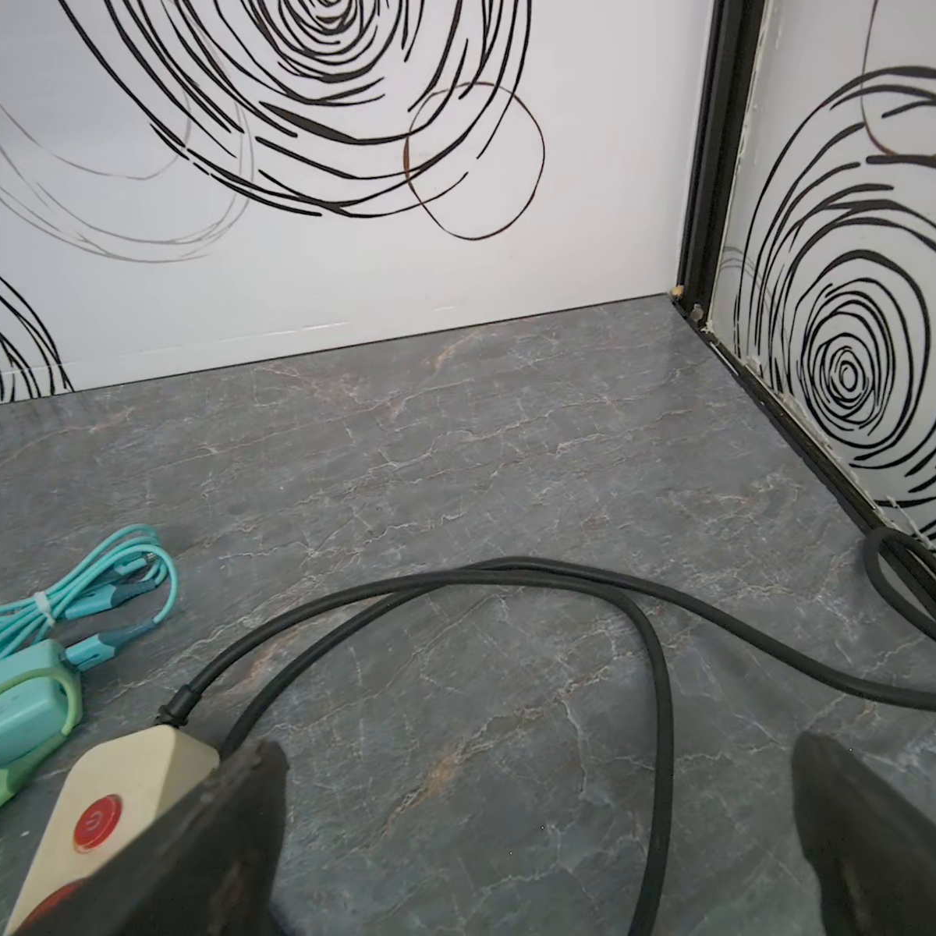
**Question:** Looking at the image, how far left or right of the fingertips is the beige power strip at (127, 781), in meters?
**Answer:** 0.164 m left.

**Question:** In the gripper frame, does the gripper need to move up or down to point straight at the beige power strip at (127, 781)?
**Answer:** It's down.

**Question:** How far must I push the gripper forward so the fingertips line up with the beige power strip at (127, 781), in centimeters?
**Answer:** I'd say 6.9 cm.

